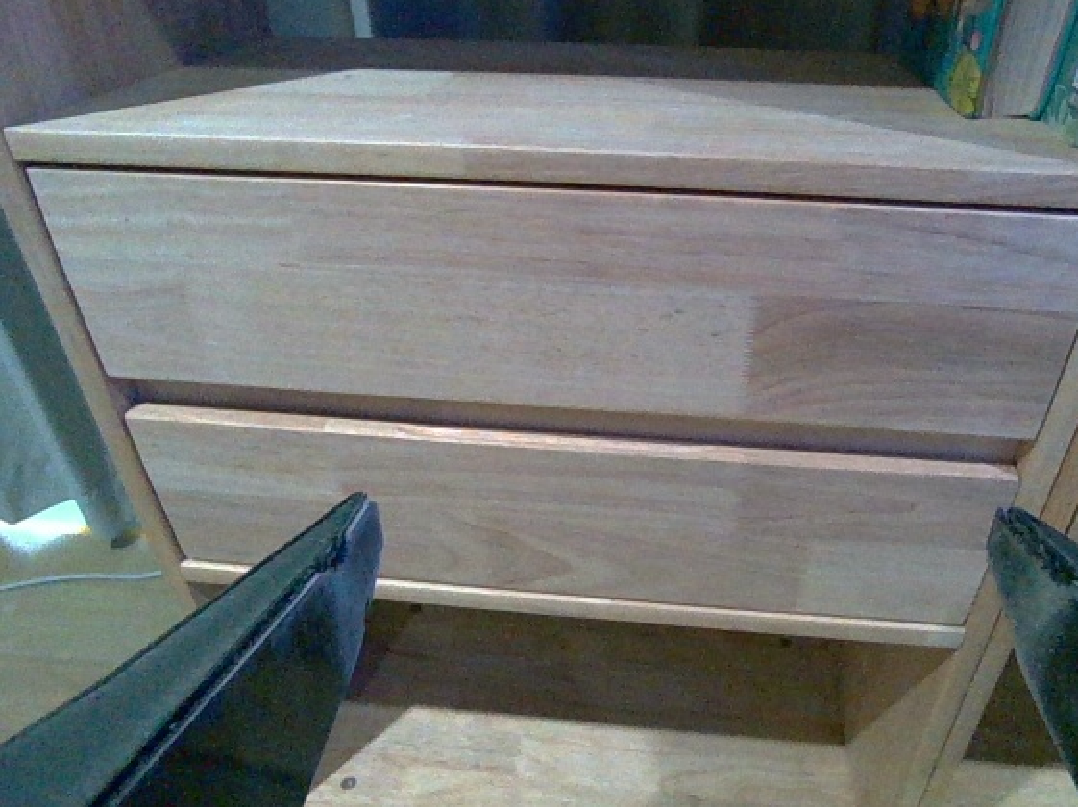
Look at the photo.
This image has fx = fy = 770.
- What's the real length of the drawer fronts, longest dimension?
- 54.3 cm
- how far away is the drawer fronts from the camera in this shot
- 40.6 cm
